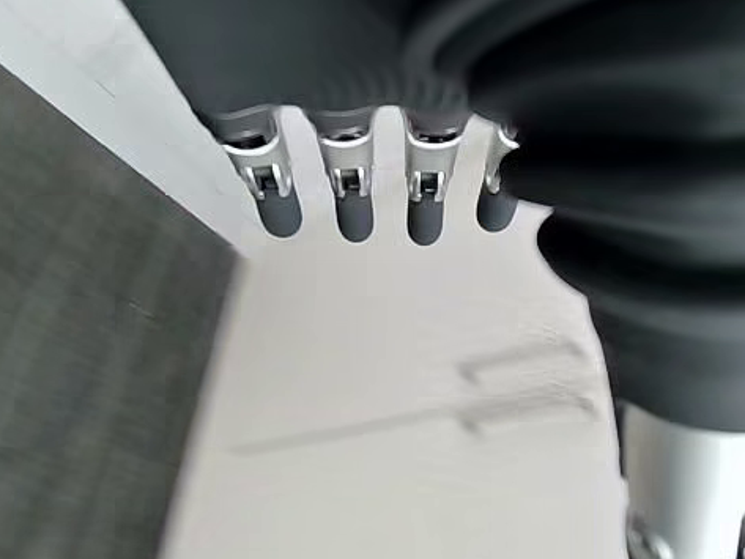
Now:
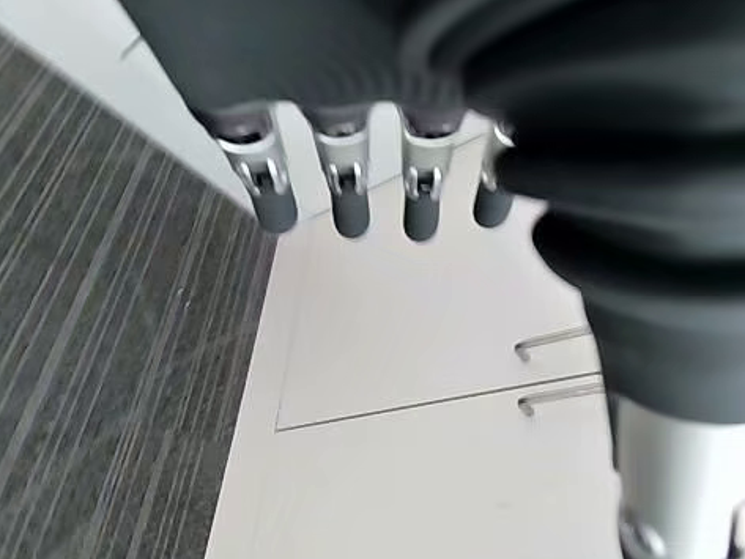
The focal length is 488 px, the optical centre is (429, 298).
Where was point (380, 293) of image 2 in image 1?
[345, 315]
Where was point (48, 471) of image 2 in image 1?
out of view
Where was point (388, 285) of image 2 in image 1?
[353, 307]
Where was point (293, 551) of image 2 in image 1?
out of view
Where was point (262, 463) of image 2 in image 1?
[221, 486]
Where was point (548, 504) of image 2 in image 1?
[493, 527]
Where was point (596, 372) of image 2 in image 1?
[542, 394]
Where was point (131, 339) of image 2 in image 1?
[91, 357]
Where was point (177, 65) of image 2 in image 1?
on the gripper
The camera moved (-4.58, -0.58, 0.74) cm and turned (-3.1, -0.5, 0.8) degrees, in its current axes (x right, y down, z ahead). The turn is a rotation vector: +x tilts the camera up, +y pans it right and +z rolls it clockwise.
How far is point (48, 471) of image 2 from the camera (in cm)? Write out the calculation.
In image 1: out of view, so can't triangulate
Estimated depth ≈ 51.2 cm
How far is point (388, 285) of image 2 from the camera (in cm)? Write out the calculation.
In image 1: (353, 307)
Lens distortion: small
Corrected for the turn = (353, 307) rotated by (3.1, 0.5, -0.8) degrees = (357, 282)
Parallax in x = 357 − 388 = -31 px
Pixels from centre = 357 − 429 = -72 px
Depth = (focal length × move right − pixels from centre × move ahead) ÷ parallax = (488 × (-4.58) − (-72) × 0.74) ÷ (-31) = (-2235.04 − (-53.28)) ÷ (-31) = -2181.76 ÷ (-31) = 70.4 cm
